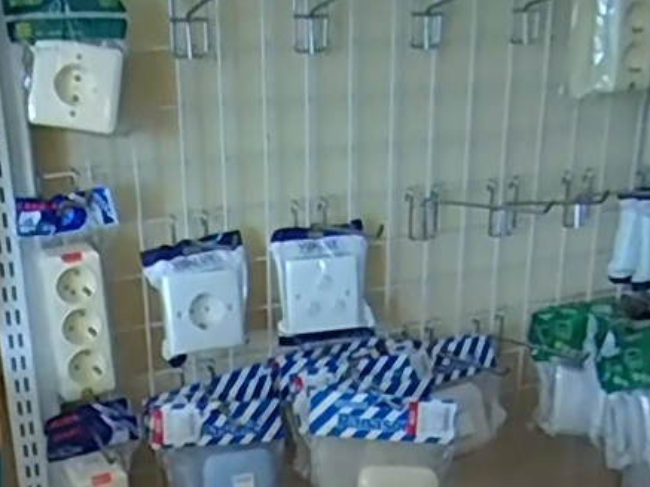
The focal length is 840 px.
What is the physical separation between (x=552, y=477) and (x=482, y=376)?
34.0cm

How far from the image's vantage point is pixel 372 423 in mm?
844

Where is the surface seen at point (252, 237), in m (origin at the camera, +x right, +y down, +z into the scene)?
(-0.086, -0.007, 0.982)

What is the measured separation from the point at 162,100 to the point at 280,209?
0.599 feet

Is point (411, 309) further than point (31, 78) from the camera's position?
Yes

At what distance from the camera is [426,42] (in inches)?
40.20

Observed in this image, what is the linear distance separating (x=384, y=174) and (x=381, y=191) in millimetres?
21

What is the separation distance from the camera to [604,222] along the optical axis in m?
1.19

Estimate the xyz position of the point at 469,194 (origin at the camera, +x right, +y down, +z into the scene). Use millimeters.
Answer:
(186, -63, 1102)

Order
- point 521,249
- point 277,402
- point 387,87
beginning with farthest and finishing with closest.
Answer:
point 521,249
point 387,87
point 277,402

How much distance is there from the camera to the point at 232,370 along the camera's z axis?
996mm

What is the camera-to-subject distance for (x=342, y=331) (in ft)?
3.29

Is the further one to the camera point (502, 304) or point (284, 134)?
point (502, 304)

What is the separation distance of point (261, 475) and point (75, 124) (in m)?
0.41

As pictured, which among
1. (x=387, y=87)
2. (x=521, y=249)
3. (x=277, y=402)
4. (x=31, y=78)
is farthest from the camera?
(x=521, y=249)

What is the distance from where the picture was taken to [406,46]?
1029mm

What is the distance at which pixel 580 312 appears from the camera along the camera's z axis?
1157 mm

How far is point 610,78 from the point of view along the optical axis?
1049 millimetres

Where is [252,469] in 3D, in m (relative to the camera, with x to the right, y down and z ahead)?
(-0.077, 0.240, 0.880)

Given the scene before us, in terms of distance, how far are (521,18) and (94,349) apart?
0.67 m

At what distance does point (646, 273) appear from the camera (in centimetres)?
120.5

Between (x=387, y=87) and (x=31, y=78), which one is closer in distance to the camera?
(x=31, y=78)

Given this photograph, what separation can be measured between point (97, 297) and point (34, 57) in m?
0.24
